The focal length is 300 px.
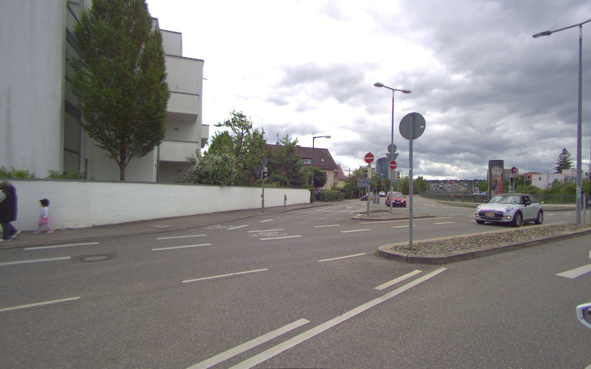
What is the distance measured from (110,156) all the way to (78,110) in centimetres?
244

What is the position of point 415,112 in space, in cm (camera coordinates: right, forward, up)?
(263, 676, 160)

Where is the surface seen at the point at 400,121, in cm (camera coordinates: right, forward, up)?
(235, 697, 145)

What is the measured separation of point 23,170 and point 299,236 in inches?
388

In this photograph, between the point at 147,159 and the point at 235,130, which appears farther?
the point at 235,130

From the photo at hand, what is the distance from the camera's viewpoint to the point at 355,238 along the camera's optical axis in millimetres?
8916

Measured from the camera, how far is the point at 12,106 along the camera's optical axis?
11.1 m

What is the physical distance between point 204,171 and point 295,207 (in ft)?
29.4

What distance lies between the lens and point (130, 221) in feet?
39.1

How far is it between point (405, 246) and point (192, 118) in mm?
18018

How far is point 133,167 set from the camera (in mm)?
15738

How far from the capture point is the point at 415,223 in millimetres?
12992

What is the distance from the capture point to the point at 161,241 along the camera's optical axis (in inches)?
331

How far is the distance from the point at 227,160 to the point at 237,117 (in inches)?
121

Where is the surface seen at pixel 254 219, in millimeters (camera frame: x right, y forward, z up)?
(-2033, 14280, -1474)

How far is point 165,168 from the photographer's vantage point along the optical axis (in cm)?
2041

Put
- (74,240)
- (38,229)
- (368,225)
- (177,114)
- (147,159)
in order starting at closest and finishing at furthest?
1. (74,240)
2. (38,229)
3. (368,225)
4. (147,159)
5. (177,114)

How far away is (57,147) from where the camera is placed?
11596mm

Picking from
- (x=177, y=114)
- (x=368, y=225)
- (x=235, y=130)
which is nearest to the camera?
(x=368, y=225)

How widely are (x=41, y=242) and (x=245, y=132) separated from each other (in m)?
14.5

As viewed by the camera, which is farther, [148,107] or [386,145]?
[386,145]

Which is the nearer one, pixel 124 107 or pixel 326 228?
pixel 326 228

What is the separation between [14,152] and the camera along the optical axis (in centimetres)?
1110
